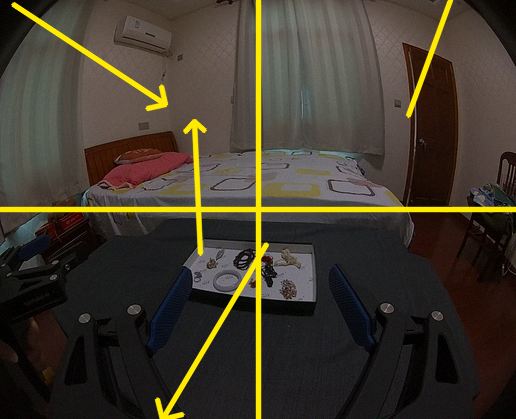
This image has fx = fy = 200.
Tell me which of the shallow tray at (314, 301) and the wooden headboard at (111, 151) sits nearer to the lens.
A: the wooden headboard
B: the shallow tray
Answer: B
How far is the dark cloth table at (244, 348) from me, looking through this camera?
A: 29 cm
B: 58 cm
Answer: A
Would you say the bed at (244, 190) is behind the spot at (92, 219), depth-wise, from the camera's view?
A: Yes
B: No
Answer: B
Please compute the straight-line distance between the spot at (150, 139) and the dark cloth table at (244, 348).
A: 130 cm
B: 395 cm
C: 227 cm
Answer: C
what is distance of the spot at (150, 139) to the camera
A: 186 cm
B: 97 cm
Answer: A
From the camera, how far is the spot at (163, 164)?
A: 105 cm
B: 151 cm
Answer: B
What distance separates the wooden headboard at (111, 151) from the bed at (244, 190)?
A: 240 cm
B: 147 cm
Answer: B
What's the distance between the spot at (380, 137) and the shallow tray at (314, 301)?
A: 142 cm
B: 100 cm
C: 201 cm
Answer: C
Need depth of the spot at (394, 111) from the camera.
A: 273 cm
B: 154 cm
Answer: B
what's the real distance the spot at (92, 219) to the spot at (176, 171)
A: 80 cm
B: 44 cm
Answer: A
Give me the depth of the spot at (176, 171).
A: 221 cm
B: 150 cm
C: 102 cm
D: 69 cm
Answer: B
